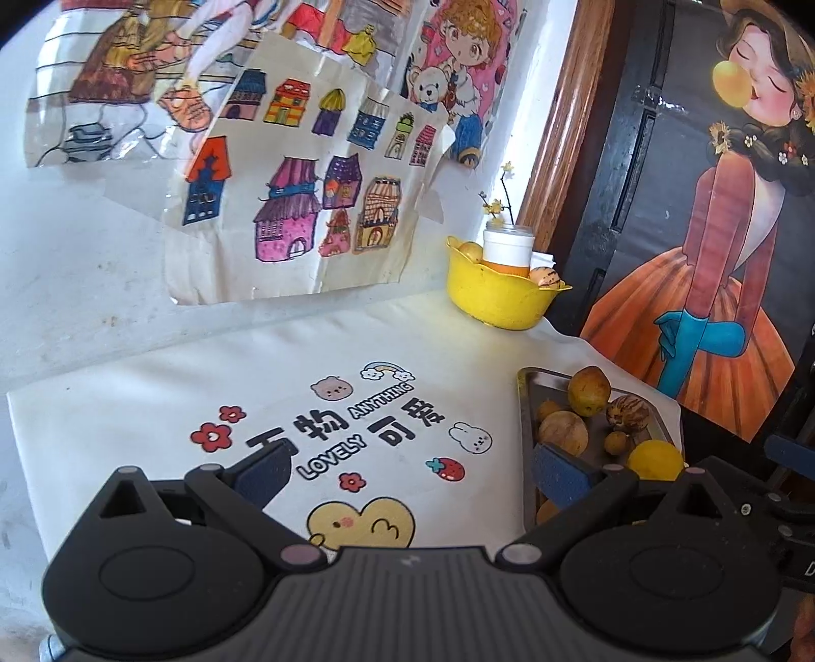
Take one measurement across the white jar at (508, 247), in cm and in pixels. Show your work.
Actual size ≈ 7.7 cm
Endpoints: (483, 242), (532, 252)
Size in pixels = √((532 - 483)² + (252 - 242)²) = 50 px
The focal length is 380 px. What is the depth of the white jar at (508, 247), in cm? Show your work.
Distance = focal length · actual size / size in pixels = 380 · 7.7 / 50 = 58.5 cm
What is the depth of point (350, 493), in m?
0.236
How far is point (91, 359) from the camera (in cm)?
24.2
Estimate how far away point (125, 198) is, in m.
0.215
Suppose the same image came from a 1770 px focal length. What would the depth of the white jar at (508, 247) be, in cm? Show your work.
Distance = focal length · actual size / size in pixels = 1770 · 7.7 / 50 = 272.6 cm
